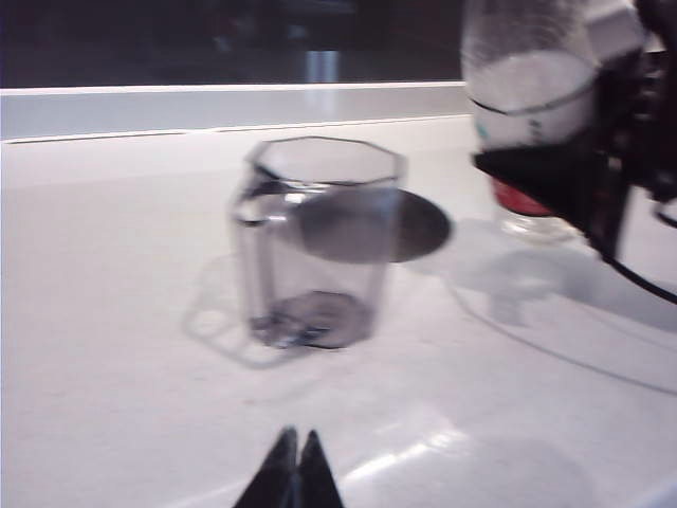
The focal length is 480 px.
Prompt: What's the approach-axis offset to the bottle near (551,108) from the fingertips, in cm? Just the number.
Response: 21.0

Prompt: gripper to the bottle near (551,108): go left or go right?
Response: right

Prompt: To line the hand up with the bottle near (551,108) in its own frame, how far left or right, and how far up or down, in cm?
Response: right: 12.0; up: 2.1

